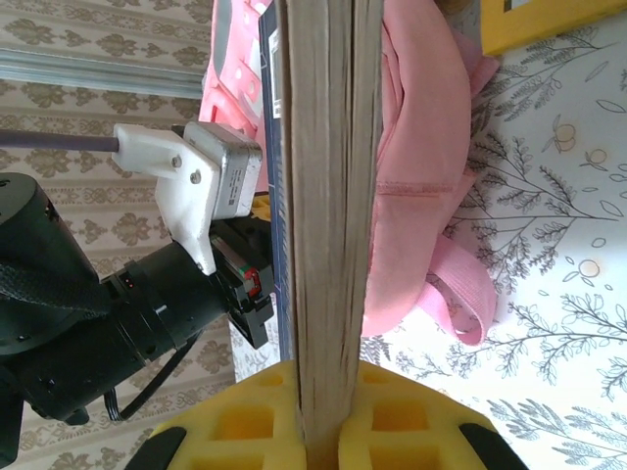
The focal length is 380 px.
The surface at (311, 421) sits 6 centimetres from the camera.
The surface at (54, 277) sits 16 centimetres from the camera.
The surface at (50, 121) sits 73 centimetres from the camera.
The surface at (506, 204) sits 23 centimetres from the camera.
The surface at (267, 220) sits 25 centimetres from the camera.
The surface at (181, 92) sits 85 centimetres from the camera.
